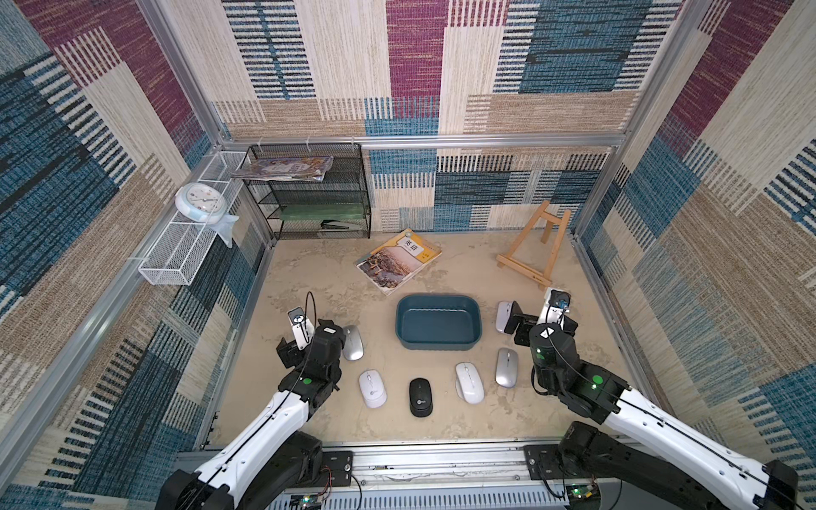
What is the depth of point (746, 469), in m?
0.43
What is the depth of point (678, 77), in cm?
78.6
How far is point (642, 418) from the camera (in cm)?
49.2
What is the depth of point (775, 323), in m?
0.59
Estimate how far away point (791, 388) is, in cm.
57.0
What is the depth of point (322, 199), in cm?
112.7
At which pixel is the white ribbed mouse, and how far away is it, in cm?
(370, 382), 85.7 cm
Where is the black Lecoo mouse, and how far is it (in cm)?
(420, 402), 81.7 cm
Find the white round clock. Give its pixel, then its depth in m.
(205, 203), 0.766 m
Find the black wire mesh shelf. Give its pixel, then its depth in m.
(336, 206), 1.138 m
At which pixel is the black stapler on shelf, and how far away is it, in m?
(327, 224), 1.115 m
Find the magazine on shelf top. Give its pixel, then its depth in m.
(309, 168), 0.892 m
